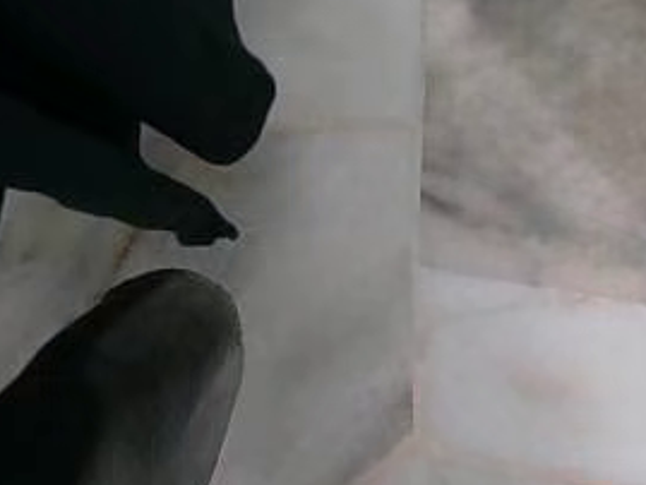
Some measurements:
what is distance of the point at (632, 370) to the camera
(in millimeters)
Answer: 602 millimeters
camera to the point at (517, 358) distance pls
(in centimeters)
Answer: 62.0 centimeters
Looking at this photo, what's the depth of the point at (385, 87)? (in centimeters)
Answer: 67.0 centimeters
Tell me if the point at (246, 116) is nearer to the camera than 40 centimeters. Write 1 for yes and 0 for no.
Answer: 0
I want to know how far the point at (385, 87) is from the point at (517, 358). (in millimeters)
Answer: 204 millimeters
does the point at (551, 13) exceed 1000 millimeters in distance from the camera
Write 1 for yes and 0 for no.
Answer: 0
